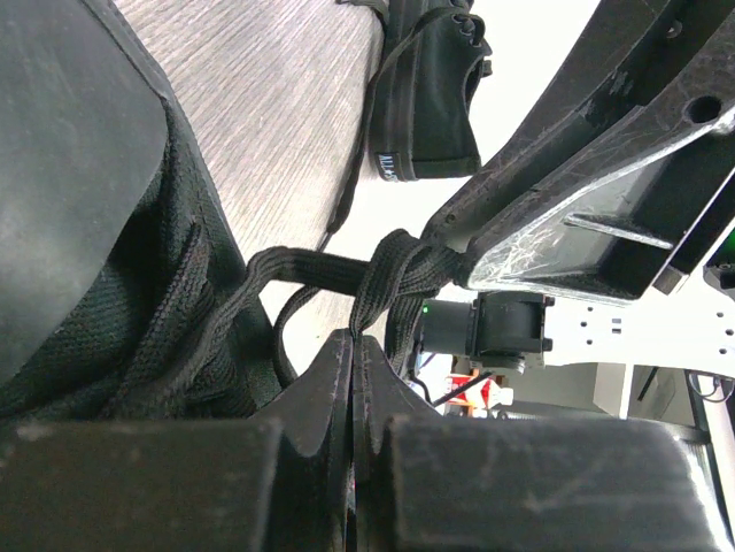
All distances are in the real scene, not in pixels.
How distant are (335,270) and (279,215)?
0.095 meters

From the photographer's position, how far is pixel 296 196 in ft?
0.790

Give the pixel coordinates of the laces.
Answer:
[388,277]

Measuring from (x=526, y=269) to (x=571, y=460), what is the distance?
4.61 inches

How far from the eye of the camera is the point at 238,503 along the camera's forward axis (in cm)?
3.1

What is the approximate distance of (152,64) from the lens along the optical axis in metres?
0.084

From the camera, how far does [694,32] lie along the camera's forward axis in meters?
0.150

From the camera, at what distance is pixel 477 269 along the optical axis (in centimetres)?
13.0

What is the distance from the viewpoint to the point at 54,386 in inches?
2.49

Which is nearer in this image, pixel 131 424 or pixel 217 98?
pixel 131 424

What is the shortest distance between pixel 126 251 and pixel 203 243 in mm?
20

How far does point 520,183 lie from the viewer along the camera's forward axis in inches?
5.78

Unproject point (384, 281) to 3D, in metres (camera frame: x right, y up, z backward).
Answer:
(0.004, -0.001, -0.134)

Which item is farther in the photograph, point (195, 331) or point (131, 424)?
point (195, 331)

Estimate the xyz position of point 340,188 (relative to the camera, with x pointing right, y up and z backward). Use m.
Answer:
(-0.017, 0.054, -0.303)

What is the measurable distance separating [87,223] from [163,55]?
0.317 ft

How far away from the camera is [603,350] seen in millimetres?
482

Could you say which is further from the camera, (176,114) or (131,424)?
(176,114)
